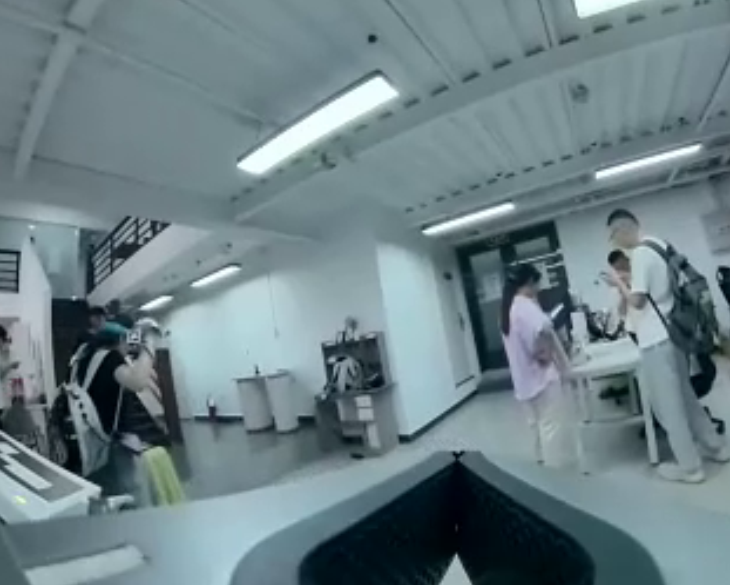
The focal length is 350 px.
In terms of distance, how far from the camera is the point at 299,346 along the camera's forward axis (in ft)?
15.538

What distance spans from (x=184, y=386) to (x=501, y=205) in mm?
5965

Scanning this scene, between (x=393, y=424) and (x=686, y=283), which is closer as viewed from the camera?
(x=686, y=283)

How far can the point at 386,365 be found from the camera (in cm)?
399.1

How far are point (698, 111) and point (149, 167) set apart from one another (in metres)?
5.275

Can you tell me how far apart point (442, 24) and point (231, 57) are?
4.035ft

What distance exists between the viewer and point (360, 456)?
3428 millimetres

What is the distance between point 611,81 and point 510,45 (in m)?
1.059

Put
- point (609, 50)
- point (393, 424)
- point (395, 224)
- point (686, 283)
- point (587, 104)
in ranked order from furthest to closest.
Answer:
point (395, 224), point (393, 424), point (587, 104), point (609, 50), point (686, 283)

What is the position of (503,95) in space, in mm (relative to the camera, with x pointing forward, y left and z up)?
(2078, -877, 1354)

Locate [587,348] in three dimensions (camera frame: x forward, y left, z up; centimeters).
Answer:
(270.6, -194.9, -52.3)

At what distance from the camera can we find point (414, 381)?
13.634 ft

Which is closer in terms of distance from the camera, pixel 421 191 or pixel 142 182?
pixel 142 182

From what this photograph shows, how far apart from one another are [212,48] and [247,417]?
4.376 meters

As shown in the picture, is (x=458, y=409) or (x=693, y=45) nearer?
(x=693, y=45)

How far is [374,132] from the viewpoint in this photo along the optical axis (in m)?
2.635

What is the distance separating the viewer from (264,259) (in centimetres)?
513.9

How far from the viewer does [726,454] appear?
130.8cm

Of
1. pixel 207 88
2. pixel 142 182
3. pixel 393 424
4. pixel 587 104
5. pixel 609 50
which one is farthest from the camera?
pixel 393 424

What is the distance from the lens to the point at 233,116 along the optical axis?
7.968 ft

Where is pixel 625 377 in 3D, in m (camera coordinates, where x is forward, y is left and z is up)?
(3.131, -2.791, -0.971)

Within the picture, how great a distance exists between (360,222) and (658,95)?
3465mm

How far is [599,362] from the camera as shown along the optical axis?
199.3 centimetres
